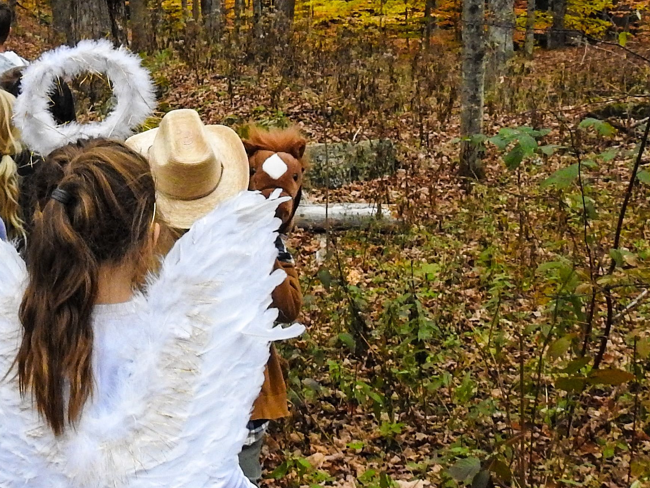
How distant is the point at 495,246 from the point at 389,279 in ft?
3.92

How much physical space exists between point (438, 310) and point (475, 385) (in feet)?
3.24

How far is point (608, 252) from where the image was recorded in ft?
23.4

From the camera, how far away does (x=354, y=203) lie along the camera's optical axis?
8.62 m

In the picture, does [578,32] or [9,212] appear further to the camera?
[578,32]

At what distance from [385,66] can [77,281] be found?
1210 centimetres

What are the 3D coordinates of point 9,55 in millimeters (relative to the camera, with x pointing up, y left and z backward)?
(1195, 2000, -5504)

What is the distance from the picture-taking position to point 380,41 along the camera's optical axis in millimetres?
16261

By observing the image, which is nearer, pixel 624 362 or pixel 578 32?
pixel 624 362

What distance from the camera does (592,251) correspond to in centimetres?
707

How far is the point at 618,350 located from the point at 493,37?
7973 mm

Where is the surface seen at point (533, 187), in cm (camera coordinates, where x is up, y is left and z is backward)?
(56, -188, -921)

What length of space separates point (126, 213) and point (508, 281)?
5381 mm

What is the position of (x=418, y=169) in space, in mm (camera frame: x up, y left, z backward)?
(770, -885, -9593)

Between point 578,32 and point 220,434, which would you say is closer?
point 220,434

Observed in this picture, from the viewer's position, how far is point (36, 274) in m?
2.06

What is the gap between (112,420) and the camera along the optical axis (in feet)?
6.68

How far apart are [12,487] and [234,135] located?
1.80 m

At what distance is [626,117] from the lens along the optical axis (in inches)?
332

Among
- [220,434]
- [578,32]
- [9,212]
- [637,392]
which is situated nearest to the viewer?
[220,434]

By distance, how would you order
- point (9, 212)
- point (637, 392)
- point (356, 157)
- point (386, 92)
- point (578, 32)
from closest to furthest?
point (9, 212), point (637, 392), point (356, 157), point (386, 92), point (578, 32)

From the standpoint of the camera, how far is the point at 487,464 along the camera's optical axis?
151 inches

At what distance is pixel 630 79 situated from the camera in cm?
1344
